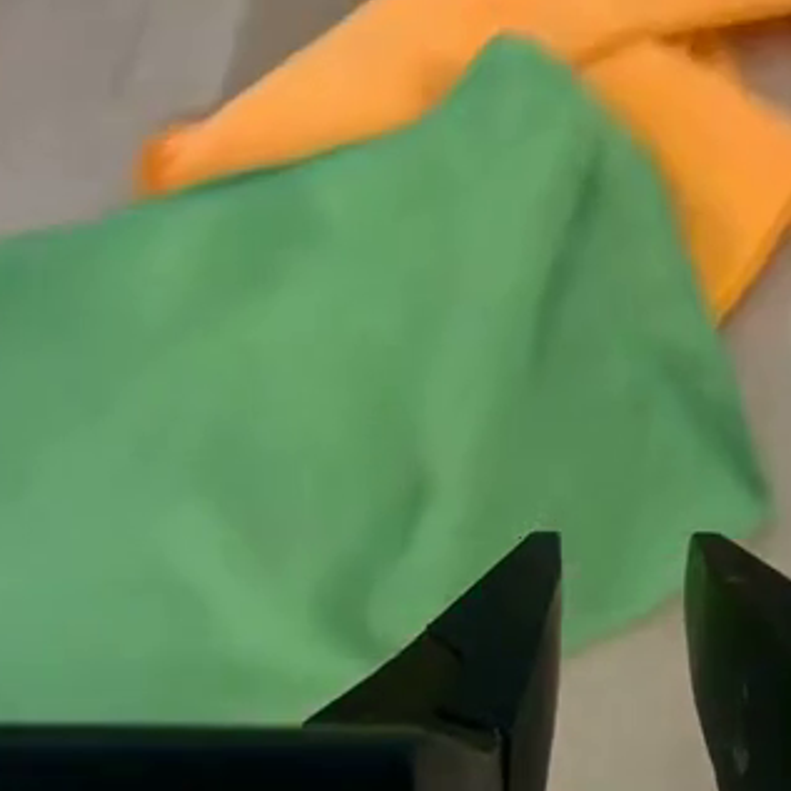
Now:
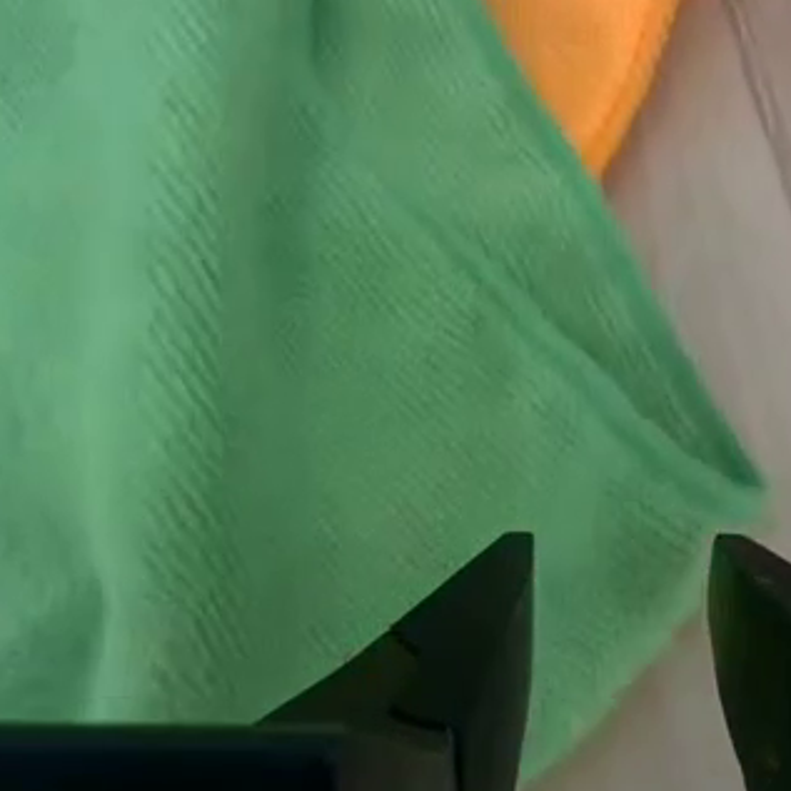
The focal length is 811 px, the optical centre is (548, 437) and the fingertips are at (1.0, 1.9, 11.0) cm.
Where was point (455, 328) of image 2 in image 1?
[625, 389]
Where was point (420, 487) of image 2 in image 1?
[591, 470]
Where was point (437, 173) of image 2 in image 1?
[631, 307]
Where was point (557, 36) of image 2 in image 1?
[712, 240]
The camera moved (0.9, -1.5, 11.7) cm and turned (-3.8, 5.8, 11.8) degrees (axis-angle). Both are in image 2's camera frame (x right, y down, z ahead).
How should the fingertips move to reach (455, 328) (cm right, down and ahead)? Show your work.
In image 1: (625, 389)
Lens distortion: small
With the camera's turn undone = (625, 389) rotated by (3.8, -5.8, -11.8) degrees = (526, 329)
Disparity in x = 526 - 455 = 71 px
Pixels from centre = 526 - 548 = -22 px
Depth = (focal length · move right - pixels from centre · move ahead) / disparity = (811 · 0.9 - (-22) · 11.7) / 71 = (729.9 - (-257.4)) / 71 = 987.3 / 71 = 13.9 cm
Right of the camera = (x - centre x) · depth / focal length = (455 - 548) · 13.9 / 811 = -1.6 cm
Down from the camera = (y - centre y) · depth / focal length = (328 - 437) · 13.9 / 811 = -1.9 cm
Offset = (right, down, depth) - fingertips = (-1.6, -1.9, 13.9) - (1.0, 1.9, 11.0) = (-2.6, -3.8, 2.9) cm
If I closed now, would that point be between the fingertips? no
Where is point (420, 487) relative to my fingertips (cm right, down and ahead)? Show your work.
In image 1: (591, 470)
Lens distortion: small
With the camera's turn undone = (591, 470) rotated by (3.8, -5.8, -11.8) degrees = (510, 415)
Disparity in x = 510 - 420 = 90 px
Pixels from centre = 510 - 548 = -38 px
Depth = (focal length · move right - pixels from centre · move ahead) / disparity = (811 · 0.9 - (-38) · 11.7) / 90 = (729.9 - (-444.6)) / 90 = 1174.5 / 90 = 13.1 cm
Right of the camera = (x - centre x) · depth / focal length = (420 - 548) · 13.1 / 811 = -2.1 cm
Down from the camera = (y - centre y) · depth / focal length = (487 - 437) · 13.1 / 811 = 0.8 cm
Offset = (right, down, depth) - fingertips = (-2.1, 0.8, 13.1) - (1.0, 1.9, 11.0) = (-3.1, -1.1, 2.1) cm
If I closed now, would that point be between the fingertips? no
